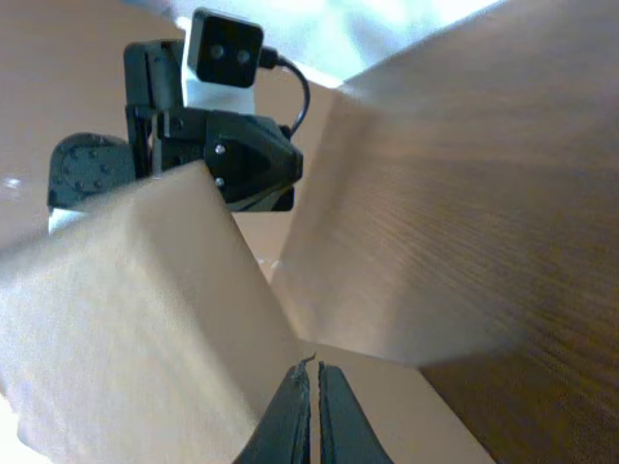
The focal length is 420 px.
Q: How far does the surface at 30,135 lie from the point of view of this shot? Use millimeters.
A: 833 mm
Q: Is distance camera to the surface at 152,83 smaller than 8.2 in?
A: No
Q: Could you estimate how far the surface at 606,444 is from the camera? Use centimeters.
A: 17.1 cm
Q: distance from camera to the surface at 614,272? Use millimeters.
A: 190 mm
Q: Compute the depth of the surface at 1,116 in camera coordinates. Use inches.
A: 32.3 in
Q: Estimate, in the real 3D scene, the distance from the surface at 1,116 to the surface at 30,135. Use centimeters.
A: 6.0 cm
